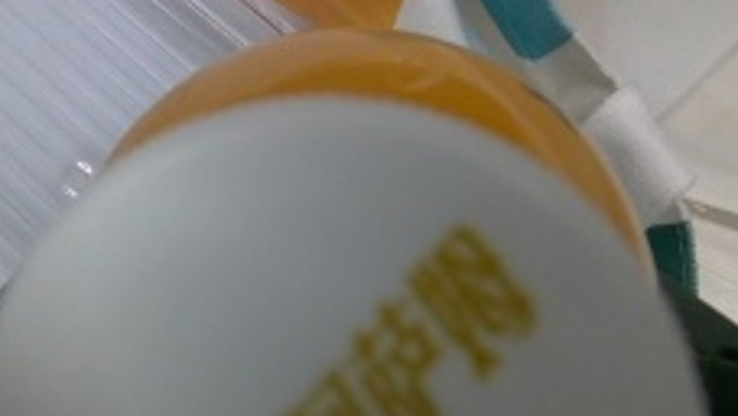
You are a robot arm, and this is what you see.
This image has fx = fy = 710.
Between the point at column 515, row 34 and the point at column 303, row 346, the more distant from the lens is the point at column 515, row 34.
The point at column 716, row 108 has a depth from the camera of 234 millimetres.
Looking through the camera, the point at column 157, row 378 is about 62 millimetres away.
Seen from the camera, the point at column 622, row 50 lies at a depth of 236 millimetres.
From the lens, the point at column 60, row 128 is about 246 millimetres away.
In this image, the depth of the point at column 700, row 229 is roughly 197 millimetres.
